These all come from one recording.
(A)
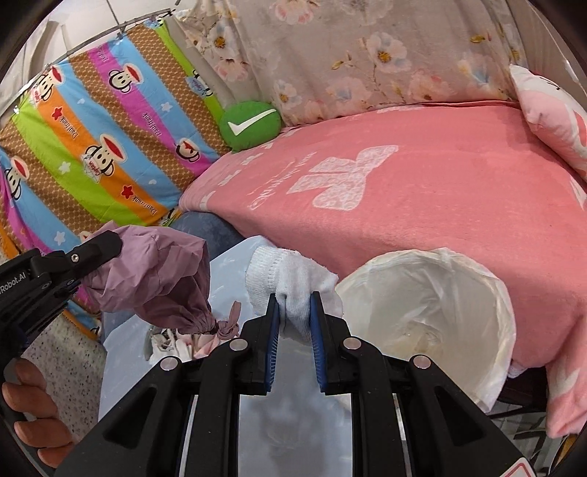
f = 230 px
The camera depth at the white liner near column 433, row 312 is 13.8 in.
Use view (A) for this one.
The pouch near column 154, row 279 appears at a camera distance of 4.9 in.
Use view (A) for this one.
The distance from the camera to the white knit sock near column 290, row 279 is 4.9 in.
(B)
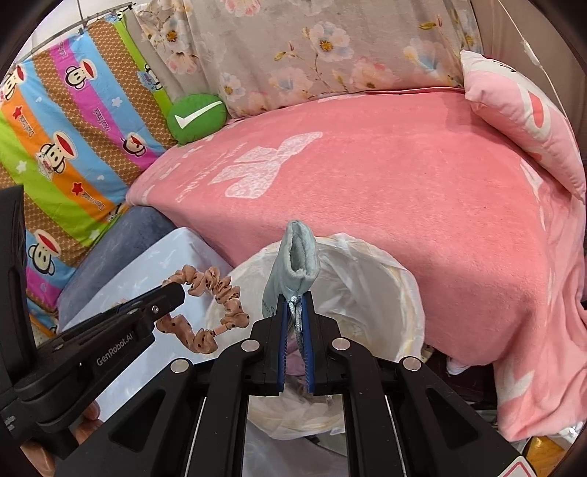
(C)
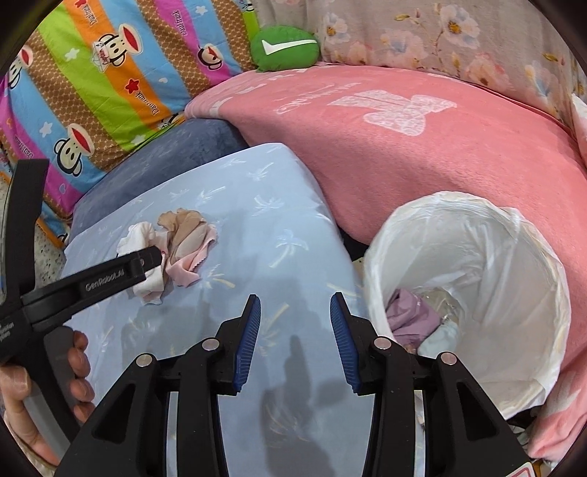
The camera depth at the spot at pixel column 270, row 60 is 33.4 in.
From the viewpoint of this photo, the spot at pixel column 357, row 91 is 17.6 in away.
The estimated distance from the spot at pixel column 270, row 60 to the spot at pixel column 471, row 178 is 43.9 in.
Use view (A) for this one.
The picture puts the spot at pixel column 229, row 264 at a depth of 20.8 in.
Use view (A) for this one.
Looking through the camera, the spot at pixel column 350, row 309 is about 12.9 in away.
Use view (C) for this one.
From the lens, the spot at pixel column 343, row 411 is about 5.4 in away.
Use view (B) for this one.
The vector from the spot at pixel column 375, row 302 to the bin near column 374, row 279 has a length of 2.1 in.
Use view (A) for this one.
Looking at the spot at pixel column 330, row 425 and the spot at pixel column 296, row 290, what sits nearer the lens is the spot at pixel column 296, row 290.
